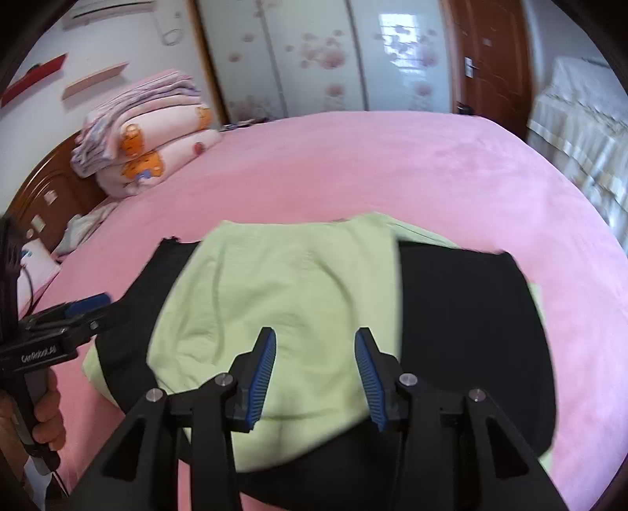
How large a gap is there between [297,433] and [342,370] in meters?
0.062

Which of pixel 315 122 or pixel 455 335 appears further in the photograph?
pixel 315 122

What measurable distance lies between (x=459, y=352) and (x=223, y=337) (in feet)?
0.717

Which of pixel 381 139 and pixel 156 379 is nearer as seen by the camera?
pixel 156 379

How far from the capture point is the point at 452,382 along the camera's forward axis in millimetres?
151

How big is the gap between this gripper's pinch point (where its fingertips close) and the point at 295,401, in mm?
76

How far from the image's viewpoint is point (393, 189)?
403 mm

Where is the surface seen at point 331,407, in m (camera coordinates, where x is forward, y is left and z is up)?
(0.159, -0.013, -0.103)

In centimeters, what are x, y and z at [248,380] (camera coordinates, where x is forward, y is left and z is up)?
(7.7, 2.3, -3.9)

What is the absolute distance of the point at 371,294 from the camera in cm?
21.7

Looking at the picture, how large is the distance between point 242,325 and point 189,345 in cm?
6.3

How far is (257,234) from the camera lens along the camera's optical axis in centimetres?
31.6

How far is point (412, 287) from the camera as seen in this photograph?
223 mm

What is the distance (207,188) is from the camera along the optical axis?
607 mm

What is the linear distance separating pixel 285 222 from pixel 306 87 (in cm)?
188.0

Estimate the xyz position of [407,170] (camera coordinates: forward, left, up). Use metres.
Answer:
(0.456, -0.200, 0.212)

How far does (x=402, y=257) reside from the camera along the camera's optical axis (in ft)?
0.829

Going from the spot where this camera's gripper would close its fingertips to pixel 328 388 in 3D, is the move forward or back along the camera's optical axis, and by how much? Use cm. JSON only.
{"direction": "forward", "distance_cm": 4.2}

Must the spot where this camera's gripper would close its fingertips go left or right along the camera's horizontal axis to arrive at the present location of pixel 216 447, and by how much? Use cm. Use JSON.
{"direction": "left", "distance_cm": 2.6}

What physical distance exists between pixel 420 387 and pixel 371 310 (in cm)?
13.7

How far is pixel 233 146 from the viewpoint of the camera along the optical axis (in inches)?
38.36

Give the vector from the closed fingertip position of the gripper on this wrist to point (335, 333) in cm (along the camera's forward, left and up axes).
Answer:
(7.4, -1.8, -1.9)

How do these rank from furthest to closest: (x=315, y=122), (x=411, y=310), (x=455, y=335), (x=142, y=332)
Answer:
1. (x=315, y=122)
2. (x=142, y=332)
3. (x=411, y=310)
4. (x=455, y=335)

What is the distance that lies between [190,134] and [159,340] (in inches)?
48.15

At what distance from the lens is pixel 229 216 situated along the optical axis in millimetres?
446

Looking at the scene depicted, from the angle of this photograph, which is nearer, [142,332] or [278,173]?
[142,332]

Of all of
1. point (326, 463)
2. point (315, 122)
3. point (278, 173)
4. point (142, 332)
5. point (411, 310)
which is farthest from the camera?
point (315, 122)
